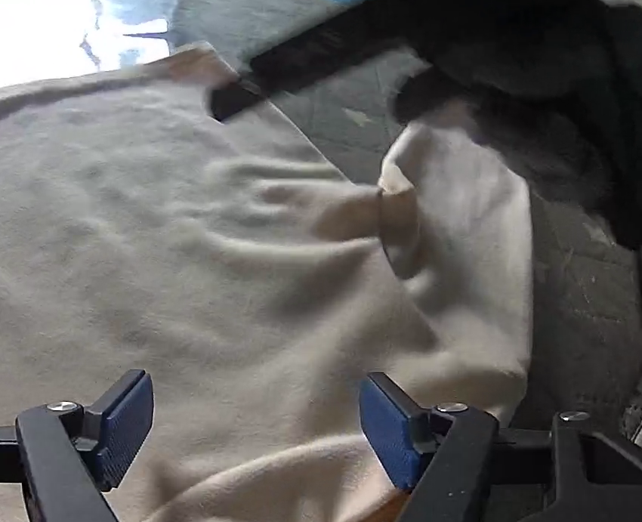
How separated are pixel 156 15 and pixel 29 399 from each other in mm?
406

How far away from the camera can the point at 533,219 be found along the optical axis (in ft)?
1.073

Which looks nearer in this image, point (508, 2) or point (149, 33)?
point (508, 2)

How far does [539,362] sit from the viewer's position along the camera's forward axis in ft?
0.769

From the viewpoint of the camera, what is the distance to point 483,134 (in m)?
0.217

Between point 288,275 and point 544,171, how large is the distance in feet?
0.374

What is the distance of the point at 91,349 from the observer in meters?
0.180

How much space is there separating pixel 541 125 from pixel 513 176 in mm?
151

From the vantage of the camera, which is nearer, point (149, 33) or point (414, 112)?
point (414, 112)

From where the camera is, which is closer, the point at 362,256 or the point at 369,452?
the point at 369,452

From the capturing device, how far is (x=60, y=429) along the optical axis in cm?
8.7

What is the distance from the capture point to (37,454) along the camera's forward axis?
7.8 cm

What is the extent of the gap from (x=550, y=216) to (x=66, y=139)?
0.951ft

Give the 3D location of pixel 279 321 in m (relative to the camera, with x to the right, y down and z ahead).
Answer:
(-0.015, 0.023, 0.209)

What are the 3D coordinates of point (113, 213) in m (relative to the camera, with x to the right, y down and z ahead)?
(-0.091, -0.021, 0.236)

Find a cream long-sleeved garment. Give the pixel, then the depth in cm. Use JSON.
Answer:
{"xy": [103, 245], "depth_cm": 21.9}

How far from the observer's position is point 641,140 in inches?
7.41

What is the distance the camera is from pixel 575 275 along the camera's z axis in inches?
11.55
